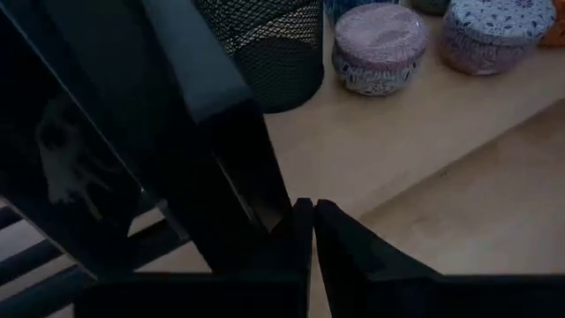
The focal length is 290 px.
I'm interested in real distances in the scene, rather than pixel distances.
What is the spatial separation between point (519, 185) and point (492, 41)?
0.361 feet

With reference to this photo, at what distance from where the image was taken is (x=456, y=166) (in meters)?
0.23

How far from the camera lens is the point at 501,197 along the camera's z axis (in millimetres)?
214

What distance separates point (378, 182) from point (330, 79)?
0.10m

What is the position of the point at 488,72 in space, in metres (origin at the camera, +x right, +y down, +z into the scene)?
(0.151, -0.066, 0.210)

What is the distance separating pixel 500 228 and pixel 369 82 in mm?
141

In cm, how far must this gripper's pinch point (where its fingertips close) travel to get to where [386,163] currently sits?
10.5

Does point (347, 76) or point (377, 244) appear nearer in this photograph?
point (377, 244)

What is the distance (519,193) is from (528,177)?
0.02 meters

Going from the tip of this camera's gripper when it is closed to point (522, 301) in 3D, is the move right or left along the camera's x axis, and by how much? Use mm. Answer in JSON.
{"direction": "right", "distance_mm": 19}

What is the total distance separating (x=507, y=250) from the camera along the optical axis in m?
0.20

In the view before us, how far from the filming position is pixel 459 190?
22.0 centimetres

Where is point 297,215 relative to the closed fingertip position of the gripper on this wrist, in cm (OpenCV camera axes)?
(-0.6, -0.3, -2.3)

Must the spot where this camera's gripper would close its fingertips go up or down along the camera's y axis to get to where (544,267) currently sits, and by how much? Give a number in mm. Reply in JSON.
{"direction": "down", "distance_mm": 52}

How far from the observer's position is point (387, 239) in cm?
21.2

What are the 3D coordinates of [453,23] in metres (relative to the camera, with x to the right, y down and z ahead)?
(0.118, -0.097, 0.198)

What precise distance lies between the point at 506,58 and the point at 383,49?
0.294ft

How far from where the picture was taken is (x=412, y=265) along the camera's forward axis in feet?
0.20

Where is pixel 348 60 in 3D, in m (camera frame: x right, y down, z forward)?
(0.045, -0.071, 0.200)

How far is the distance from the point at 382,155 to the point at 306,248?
0.15 meters

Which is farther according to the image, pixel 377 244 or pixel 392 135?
pixel 392 135

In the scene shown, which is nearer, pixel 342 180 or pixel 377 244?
pixel 377 244

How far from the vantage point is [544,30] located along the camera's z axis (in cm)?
18.6

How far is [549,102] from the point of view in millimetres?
205

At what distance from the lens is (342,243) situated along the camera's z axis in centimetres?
7.1
